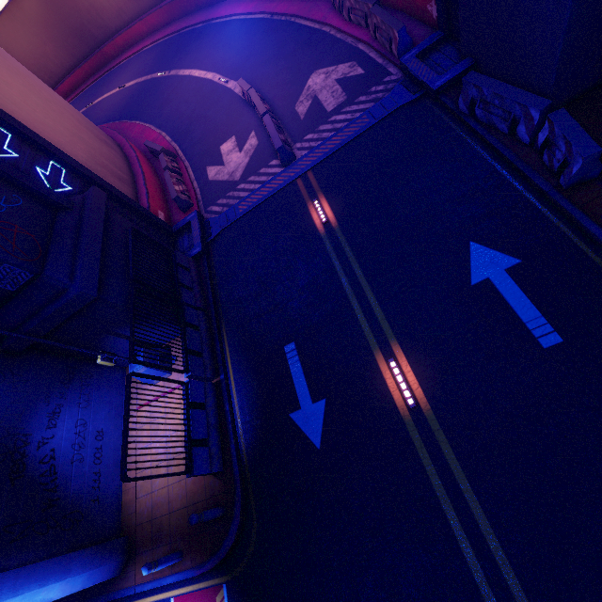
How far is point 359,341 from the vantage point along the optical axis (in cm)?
800

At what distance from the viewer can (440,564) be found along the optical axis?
565 centimetres

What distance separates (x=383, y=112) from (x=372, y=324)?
7769mm

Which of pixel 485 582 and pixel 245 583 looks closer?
pixel 485 582

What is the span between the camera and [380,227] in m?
9.00

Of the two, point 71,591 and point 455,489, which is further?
point 71,591

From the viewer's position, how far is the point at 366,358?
7.75m

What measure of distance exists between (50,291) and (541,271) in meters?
12.0

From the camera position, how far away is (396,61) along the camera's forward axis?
1116 centimetres

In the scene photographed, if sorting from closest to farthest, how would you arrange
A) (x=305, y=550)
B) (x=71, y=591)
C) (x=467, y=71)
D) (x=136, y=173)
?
1. (x=305, y=550)
2. (x=71, y=591)
3. (x=467, y=71)
4. (x=136, y=173)

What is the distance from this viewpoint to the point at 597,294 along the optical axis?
19.7ft

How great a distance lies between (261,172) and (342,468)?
11.4 meters

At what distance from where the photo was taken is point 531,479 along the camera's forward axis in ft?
18.0

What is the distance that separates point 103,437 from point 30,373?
3.00 metres

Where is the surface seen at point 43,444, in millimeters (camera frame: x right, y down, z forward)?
(-7325, 4084, 8570)

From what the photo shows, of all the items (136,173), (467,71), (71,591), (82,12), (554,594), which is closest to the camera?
(554,594)

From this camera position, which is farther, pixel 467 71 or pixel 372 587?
pixel 467 71

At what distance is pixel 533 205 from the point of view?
7195 millimetres

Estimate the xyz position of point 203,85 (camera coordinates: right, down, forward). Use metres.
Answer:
(-6.19, -13.73, 19.14)

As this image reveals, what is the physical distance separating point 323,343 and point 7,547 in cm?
891

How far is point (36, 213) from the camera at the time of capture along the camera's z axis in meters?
8.48

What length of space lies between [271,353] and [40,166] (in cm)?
921

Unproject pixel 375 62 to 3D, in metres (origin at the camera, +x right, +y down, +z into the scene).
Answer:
(2.96, -9.44, 11.92)
